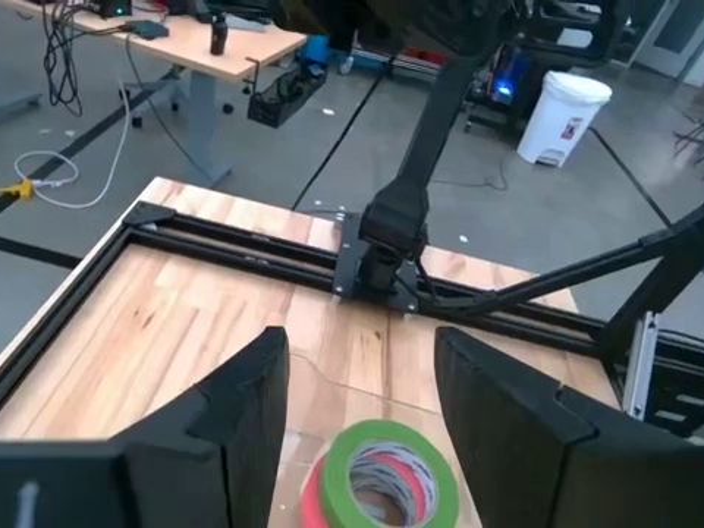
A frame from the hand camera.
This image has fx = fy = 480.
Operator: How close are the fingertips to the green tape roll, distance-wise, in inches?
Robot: 14.2 inches
